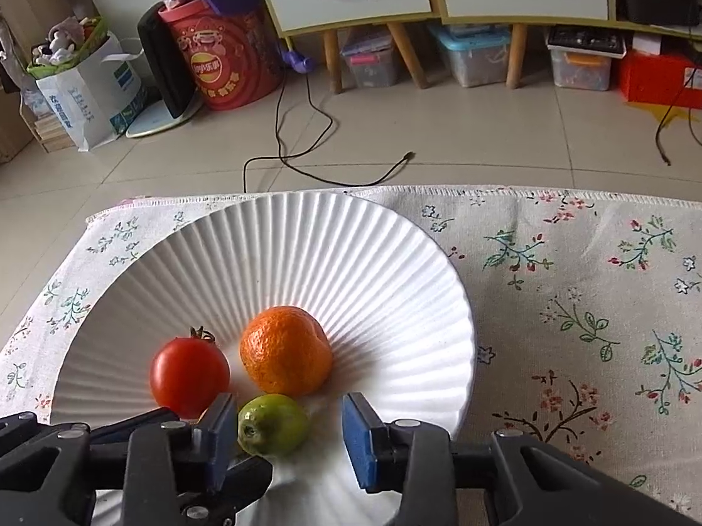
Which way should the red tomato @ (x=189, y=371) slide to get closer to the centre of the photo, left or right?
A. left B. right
B
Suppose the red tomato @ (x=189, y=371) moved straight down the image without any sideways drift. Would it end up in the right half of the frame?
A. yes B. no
B
